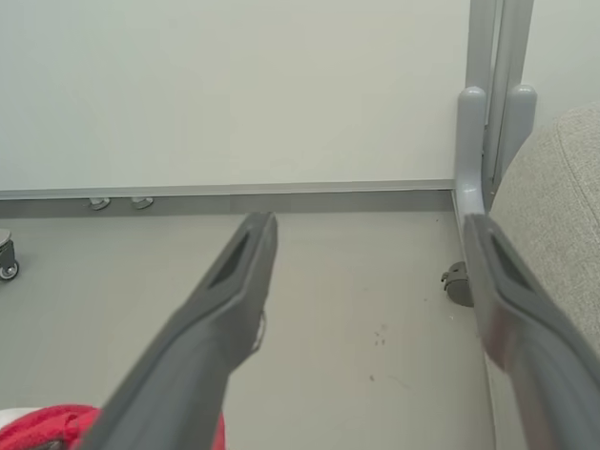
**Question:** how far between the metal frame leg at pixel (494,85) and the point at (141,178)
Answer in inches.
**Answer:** Around 23.3 in.

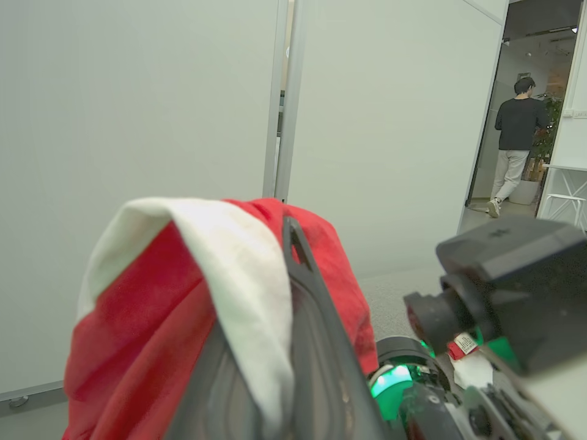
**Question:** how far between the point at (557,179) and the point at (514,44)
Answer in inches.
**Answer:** Around 69.3 in.

